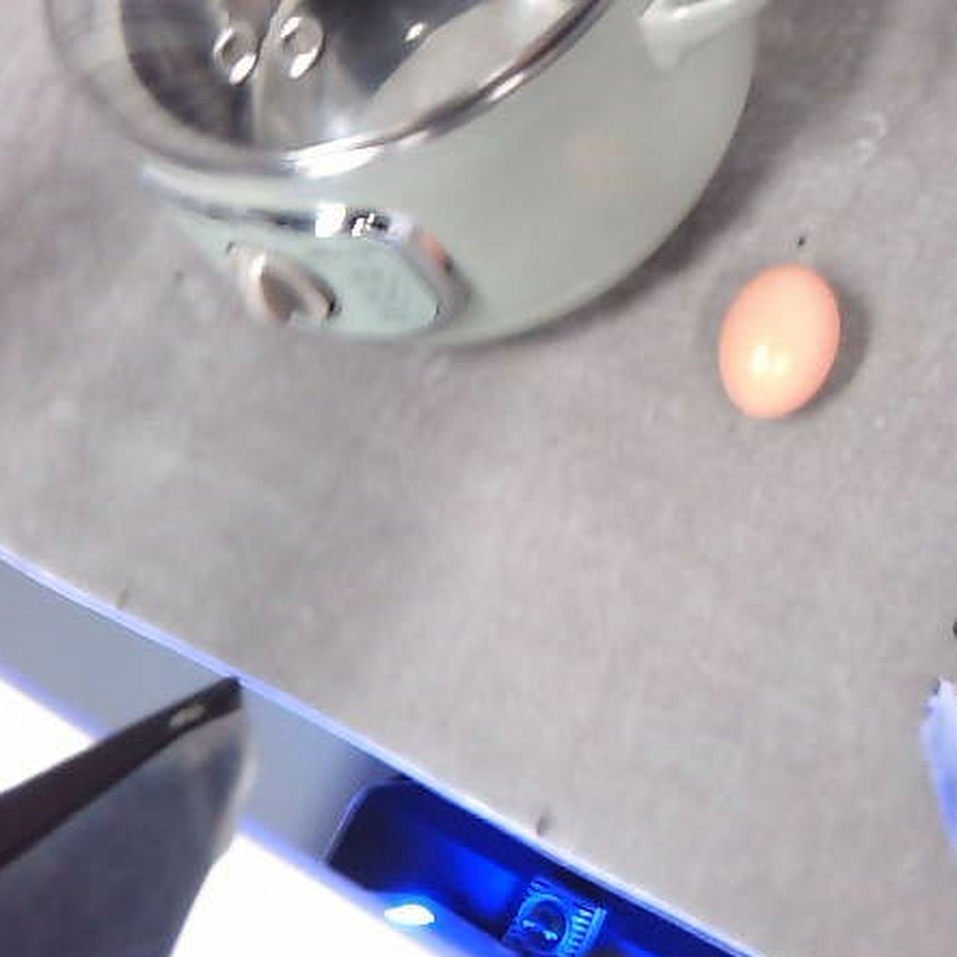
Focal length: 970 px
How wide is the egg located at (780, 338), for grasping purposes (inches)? Looks like 1.7 inches.
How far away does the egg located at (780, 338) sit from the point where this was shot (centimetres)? 34.6 centimetres or so.
